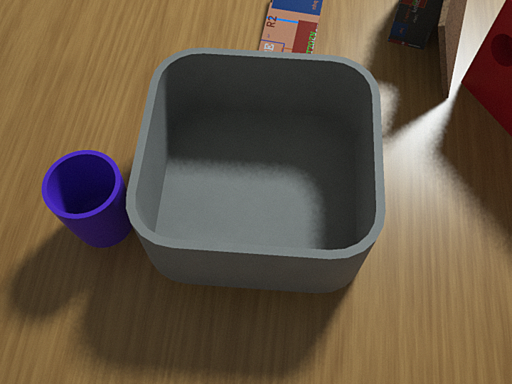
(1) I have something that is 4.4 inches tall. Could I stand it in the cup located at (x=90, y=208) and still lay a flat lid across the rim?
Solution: No
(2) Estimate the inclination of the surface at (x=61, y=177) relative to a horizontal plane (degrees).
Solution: ~88 deg
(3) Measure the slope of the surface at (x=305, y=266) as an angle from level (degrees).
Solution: ~90 deg
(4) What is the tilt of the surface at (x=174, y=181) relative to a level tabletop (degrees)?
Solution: ~0 deg
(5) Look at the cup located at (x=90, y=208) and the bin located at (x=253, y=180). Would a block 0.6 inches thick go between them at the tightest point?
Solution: No
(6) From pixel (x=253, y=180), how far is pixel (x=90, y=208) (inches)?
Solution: ~5.2 inches
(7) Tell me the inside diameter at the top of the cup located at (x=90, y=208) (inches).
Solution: ~1.8 inches
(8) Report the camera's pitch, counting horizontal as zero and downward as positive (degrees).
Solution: ~63 deg
